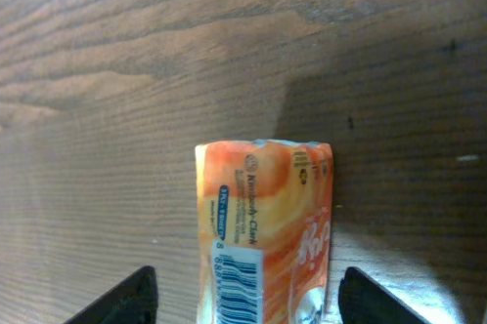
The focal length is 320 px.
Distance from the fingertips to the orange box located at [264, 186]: 4 centimeters.
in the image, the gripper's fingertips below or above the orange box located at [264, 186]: Below.
